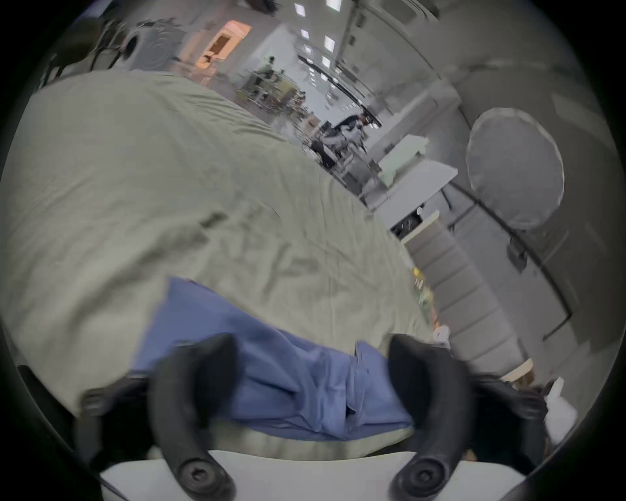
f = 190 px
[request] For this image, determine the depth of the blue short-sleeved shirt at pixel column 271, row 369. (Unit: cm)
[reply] About 15.4 centimetres.
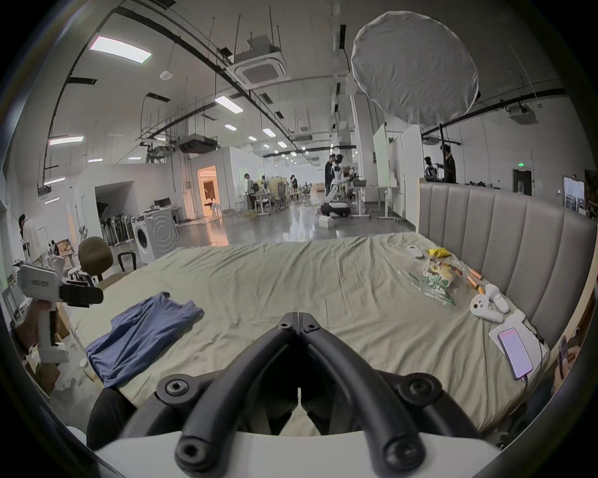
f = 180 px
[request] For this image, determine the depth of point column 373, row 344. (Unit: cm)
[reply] About 35.0 centimetres.
